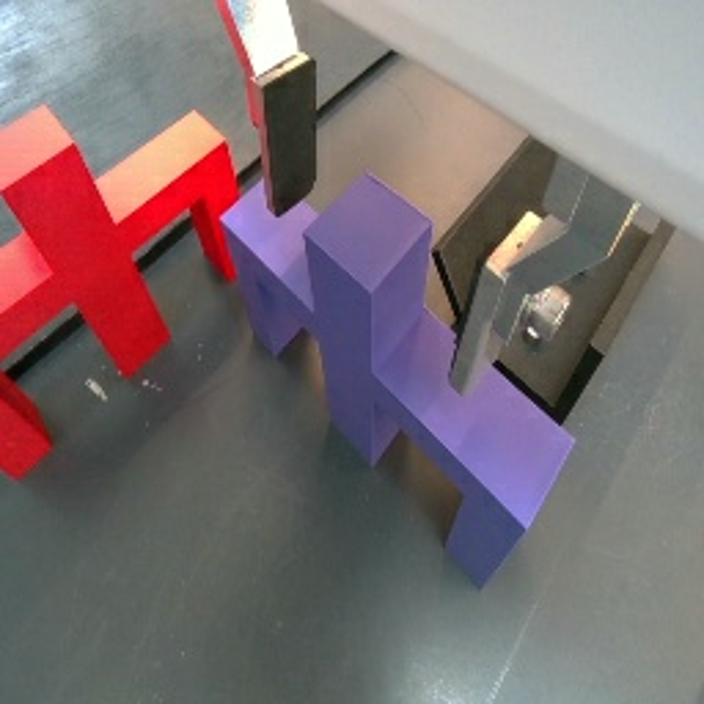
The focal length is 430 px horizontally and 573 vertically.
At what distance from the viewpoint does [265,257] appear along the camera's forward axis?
0.598 ft

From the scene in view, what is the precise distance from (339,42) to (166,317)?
0.693ft

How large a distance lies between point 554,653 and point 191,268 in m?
0.25

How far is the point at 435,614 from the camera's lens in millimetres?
182

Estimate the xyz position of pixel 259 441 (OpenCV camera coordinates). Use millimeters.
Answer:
(-43, 33, 220)

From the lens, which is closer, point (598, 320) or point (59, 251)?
point (59, 251)

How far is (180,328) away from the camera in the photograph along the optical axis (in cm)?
25.4

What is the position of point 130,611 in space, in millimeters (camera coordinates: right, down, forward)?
(-94, 85, 188)

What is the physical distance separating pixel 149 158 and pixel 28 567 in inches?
6.19

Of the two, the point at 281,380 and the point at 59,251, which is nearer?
the point at 59,251

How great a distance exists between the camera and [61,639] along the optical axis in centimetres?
18.4

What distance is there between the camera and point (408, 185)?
297mm

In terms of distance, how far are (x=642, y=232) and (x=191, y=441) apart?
277mm

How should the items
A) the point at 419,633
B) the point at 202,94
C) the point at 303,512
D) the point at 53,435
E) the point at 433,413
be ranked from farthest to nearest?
the point at 202,94, the point at 53,435, the point at 303,512, the point at 419,633, the point at 433,413

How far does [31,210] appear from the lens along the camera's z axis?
16.8 centimetres

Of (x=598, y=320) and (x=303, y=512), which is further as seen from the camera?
(x=598, y=320)

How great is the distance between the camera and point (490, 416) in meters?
0.15

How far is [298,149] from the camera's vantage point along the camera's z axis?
13.8cm

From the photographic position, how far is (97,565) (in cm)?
19.7

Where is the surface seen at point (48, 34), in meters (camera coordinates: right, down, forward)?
(-0.169, -0.138, 0.244)

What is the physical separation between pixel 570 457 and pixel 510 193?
0.11m

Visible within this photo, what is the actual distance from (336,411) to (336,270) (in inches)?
3.22

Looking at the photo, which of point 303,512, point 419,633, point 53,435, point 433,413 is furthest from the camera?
point 53,435
